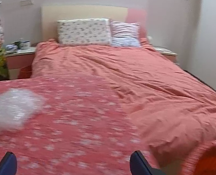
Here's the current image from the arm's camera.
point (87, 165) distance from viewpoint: 20.2 centimetres
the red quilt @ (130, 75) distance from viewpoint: 129.7 centimetres
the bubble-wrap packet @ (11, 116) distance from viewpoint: 23.9 centimetres
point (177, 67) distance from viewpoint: 168.0 centimetres
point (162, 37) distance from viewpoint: 270.7 centimetres
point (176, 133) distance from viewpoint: 66.6 centimetres
